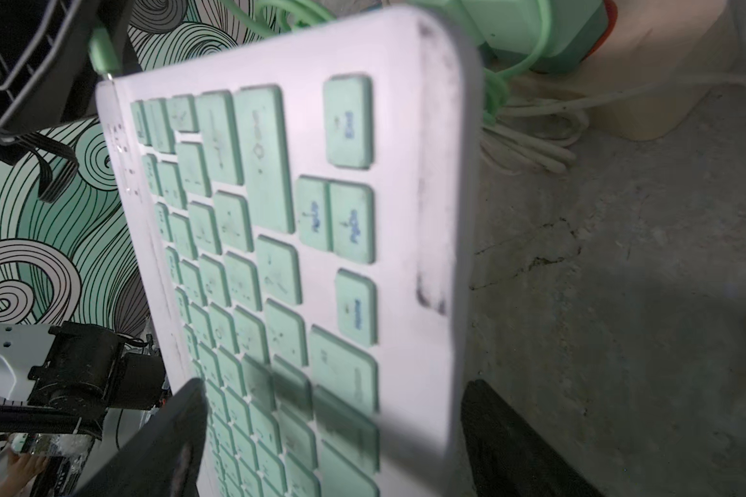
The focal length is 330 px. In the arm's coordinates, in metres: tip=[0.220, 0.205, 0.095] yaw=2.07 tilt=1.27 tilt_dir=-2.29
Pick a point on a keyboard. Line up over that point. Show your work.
Keyboard: at (310, 228)
Spot straight below the gripper: (331, 398)
Offset right in the image ≈ 0.036 m, after correcting for the viewing angle (in raw pixels, the point is left of the landing spot)
Offset up in the image ≈ 0.020 m
Image right, in the arm's axes = (cos(yaw), sin(yaw)) = (cos(2.07), sin(2.07)) = (-0.479, 0.878)
Image up, in the arm's axes = (-sin(yaw), cos(yaw)) = (-0.878, -0.479)
Move = offset right · image right + offset up · image up = 0.036 · (-0.479, 0.878) + 0.020 · (-0.878, -0.479) = (-0.035, 0.022) m
Goal = tip + move = (0.220, 0.205) + (-0.035, 0.022) = (0.185, 0.227) m
Length of the move = √((-0.035)² + 0.022²) = 0.041 m
Lined up before moving (within 0.02 m)? 0.041 ≥ 0.02, so no
